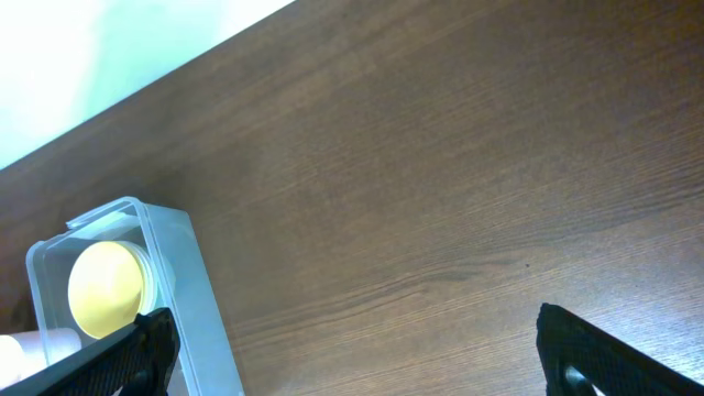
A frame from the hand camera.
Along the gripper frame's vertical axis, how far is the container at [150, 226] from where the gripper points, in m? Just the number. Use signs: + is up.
-0.129
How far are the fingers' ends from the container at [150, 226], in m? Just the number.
0.388
